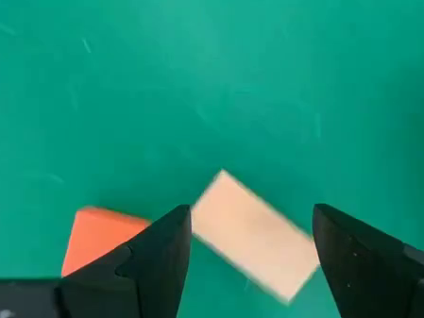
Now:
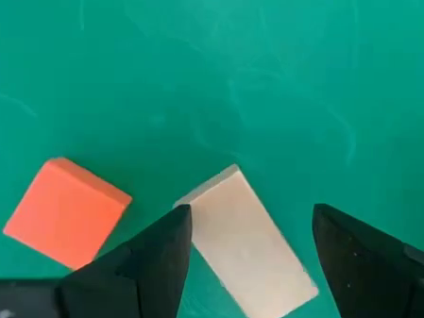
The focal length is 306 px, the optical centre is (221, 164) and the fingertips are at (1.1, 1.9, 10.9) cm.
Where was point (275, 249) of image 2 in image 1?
[278, 228]
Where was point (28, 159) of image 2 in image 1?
[66, 214]
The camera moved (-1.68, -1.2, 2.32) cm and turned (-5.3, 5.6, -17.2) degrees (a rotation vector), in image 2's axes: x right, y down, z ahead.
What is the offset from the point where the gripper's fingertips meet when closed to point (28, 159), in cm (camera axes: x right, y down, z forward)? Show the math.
Same point in image 1: (66, 214)
Lens distortion: small
With the camera's turn undone = (66, 214) rotated by (5.3, -5.6, 17.2) degrees = (23, 133)
Disparity in y = 133 - 159 = -26 px
Pixels from centre = 133 - 164 = -31 px
Depth = (focal length × move down - pixels from centre × move ahead) / disparity = (306 × (-1.2) - (-31) × 2.32) / (-26) = (-367.2 - (-71.92)) / (-26) = -295.28 / (-26) = 11.4 cm
Right of the camera = (x - centre x) × depth / focal length = (28 - 221) × 11.4 / 306 = -7.2 cm
Down from the camera = (y - centre y) × depth / focal length = (159 - 164) × 11.4 / 306 = -0.2 cm
From the fingertips = (right, down, depth) - fingertips = (-7.2, -0.2, 11.4) - (1.1, 1.9, 10.9) = (-8.3, -2.1, 0.5) cm
Would closing now pinch that exact spot? no
